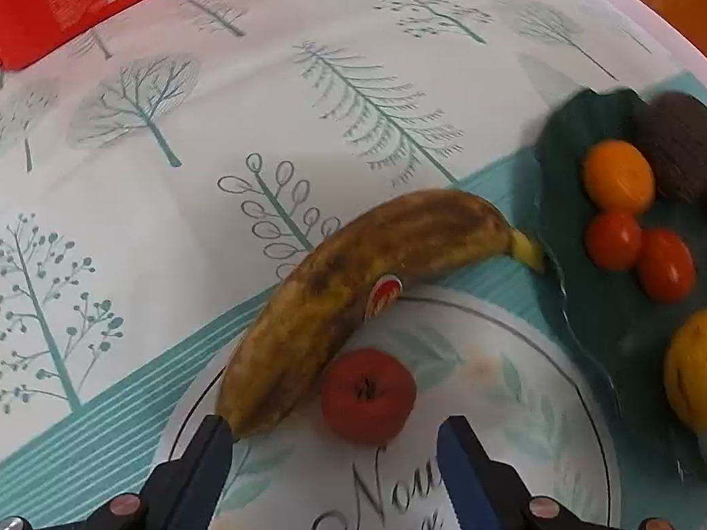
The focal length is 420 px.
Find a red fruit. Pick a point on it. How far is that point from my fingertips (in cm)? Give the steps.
Where the fingertips would meet: pixel (328, 427), depth: about 13.1 cm
Red fruit: pixel (367, 393), depth: about 13.6 cm
Forward = object depth - fingertip depth = 13.6 - 13.1 = 0.5 cm
Right of the fingertips: about 1.3 cm
Down from the fingertips: about -1.0 cm
Distance = sqrt(forward^2 + right^2 + down^2) = sqrt(0.5^2 + 1.3^2 + (-1.0)^2) = 1.7 cm
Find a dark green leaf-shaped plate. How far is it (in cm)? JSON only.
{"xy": [623, 332], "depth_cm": 15.7}
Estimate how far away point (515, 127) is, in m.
0.21
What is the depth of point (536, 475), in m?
0.15
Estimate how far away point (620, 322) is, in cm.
15.9
